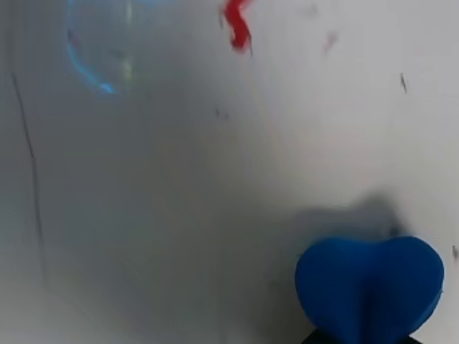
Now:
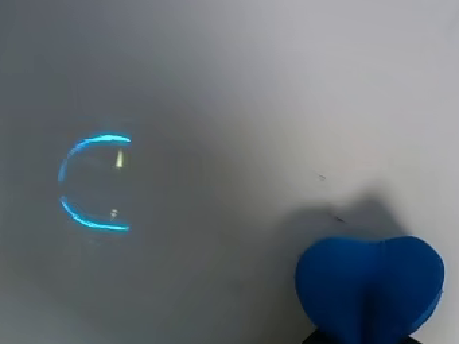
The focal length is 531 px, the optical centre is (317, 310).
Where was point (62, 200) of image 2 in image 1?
out of view
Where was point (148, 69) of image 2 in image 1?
out of view
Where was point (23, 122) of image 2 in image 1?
out of view
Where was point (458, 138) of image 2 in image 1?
out of view
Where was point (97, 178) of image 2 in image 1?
out of view
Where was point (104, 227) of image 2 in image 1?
out of view
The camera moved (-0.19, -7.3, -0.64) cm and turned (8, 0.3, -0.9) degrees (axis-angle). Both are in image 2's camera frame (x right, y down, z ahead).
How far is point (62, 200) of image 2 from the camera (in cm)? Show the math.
Match in image 1: out of view, so can't triangulate
Depth by eye ≈ 10.7 cm
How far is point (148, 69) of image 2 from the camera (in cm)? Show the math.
Match in image 1: out of view, so can't triangulate
Depth by eye ≈ 10.6 cm
